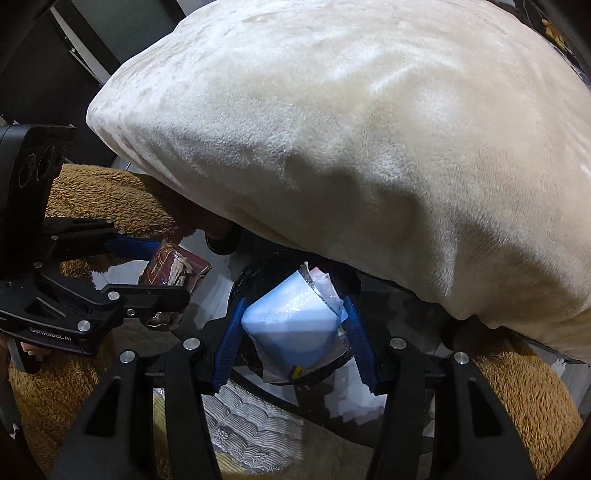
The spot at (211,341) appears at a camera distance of 8.0 centimetres.
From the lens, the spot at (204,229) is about 46.1 centimetres away.
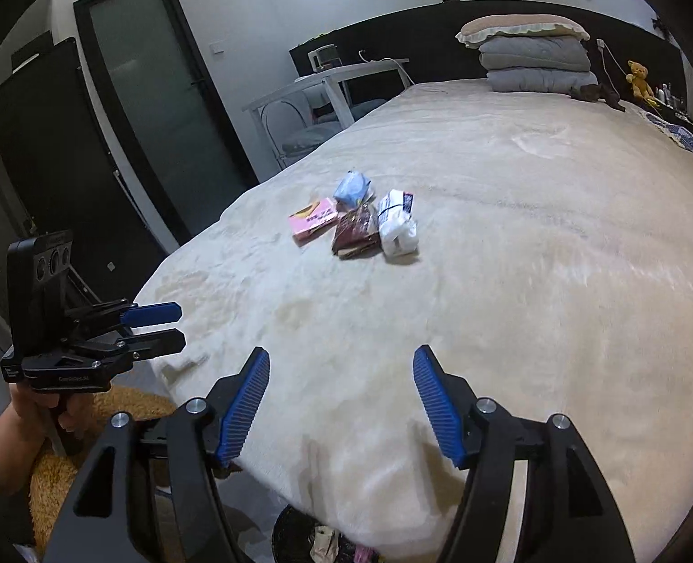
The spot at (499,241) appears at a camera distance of 23.7 centimetres.
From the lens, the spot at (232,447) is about 6.6 centimetres away.
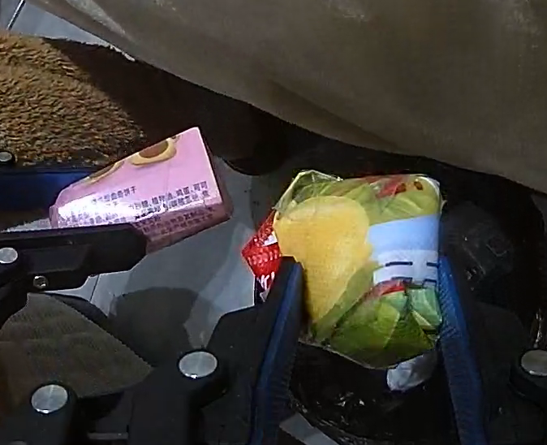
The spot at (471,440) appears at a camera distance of 7.2 centimetres.
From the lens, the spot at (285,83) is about 19.7 centimetres away.
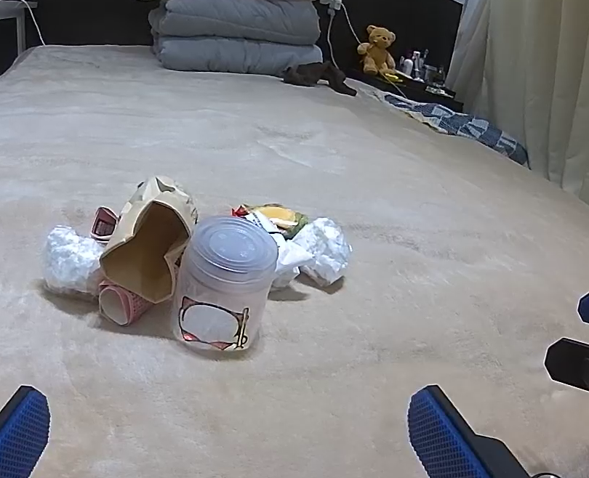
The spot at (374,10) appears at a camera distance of 205.7 centimetres.
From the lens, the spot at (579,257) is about 63.1 centimetres away.
